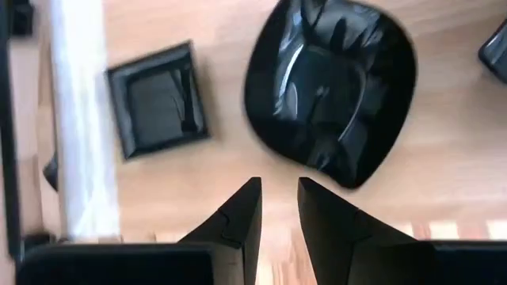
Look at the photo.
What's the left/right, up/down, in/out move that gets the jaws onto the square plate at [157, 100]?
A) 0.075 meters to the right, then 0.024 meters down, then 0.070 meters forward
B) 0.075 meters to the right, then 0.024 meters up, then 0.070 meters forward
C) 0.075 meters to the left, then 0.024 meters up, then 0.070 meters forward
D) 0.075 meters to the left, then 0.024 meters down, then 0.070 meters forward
C
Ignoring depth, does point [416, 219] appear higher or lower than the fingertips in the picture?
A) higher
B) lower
B
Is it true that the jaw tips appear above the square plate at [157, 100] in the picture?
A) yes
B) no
B
